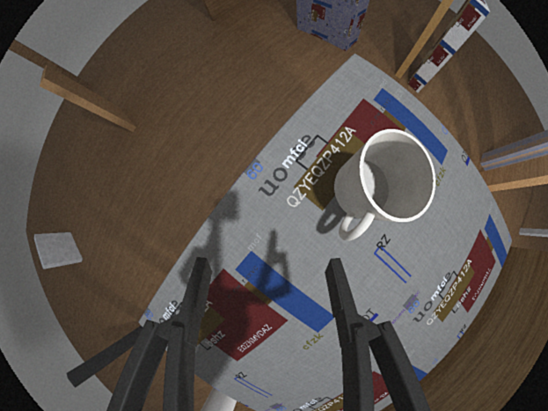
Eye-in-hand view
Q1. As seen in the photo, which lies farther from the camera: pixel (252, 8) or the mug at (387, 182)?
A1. pixel (252, 8)

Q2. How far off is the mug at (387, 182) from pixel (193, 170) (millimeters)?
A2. 1117 mm

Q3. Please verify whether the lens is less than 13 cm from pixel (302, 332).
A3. no

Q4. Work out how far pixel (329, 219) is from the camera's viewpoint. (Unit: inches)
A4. 10 in

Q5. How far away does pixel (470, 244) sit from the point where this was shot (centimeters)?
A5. 23 cm

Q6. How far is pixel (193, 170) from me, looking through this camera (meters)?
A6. 1.12 m

